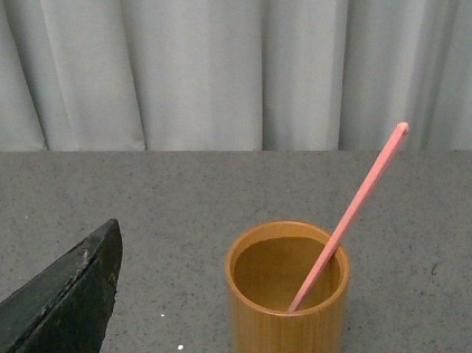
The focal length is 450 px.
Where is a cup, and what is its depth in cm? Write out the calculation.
Position in the image: (285, 350)
Endpoints: (230, 307), (343, 307)
Size in the image = 343 - 230 = 113 px
True size ≈ 7.2 cm
Distance from the camera = focal length * true size / size in the image = 450 * 7.2 / 113 = 28.7 cm
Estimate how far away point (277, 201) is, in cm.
54.1
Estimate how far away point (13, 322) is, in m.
0.068
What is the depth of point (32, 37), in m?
0.568
